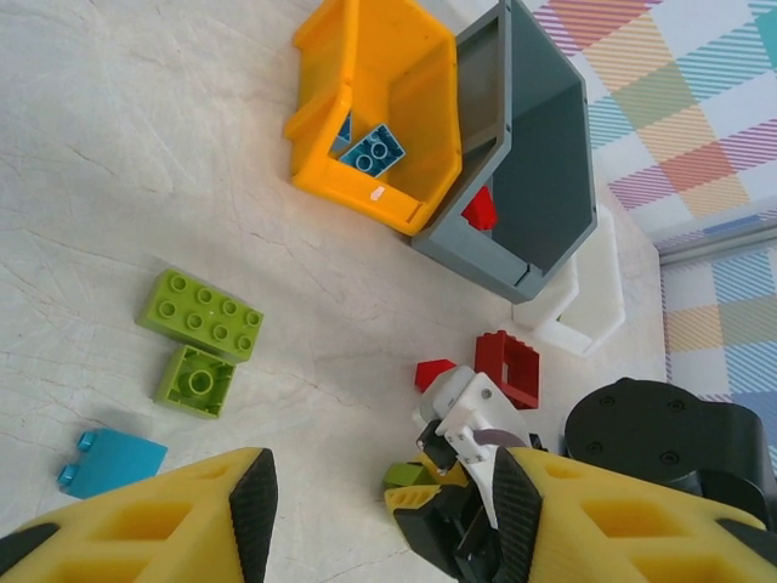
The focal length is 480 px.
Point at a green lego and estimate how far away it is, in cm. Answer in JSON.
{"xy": [185, 310], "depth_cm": 26.3}
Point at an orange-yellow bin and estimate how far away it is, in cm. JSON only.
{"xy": [379, 60], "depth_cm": 43.1}
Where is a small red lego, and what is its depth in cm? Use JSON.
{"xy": [503, 357], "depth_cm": 44.3}
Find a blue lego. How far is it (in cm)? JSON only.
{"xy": [117, 458], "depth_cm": 22.0}
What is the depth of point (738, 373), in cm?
80.9
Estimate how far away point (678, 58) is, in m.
0.633
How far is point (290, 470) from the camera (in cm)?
30.8
